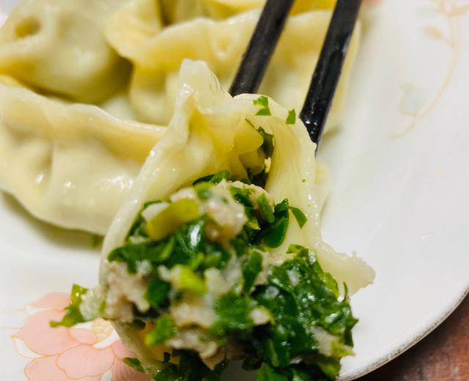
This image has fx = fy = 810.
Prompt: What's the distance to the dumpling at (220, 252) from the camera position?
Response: About 12 cm

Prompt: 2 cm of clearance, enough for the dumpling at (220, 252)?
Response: No

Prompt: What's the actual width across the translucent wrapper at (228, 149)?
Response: About 4 cm

